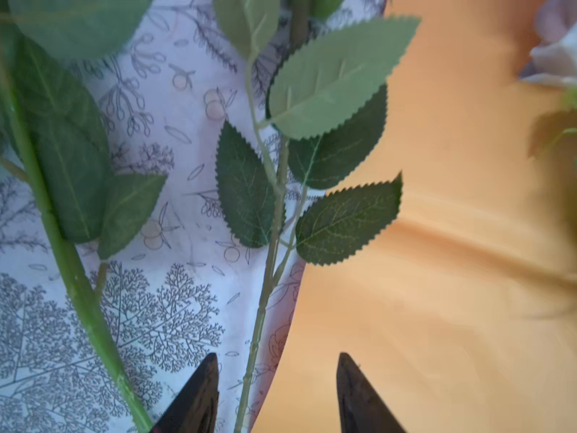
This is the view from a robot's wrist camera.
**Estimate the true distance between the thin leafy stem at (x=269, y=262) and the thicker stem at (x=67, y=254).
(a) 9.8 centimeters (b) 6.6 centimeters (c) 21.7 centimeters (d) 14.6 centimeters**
(a)

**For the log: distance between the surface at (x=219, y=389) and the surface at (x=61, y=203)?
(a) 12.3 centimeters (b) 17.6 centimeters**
(a)

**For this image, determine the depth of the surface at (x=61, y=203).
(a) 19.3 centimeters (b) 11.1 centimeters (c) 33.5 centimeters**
(b)

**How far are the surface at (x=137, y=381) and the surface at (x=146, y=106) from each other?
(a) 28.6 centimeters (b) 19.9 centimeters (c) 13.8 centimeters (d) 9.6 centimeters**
(c)

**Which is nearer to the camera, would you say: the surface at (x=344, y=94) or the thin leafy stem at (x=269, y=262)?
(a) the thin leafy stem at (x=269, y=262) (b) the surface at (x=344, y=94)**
(b)

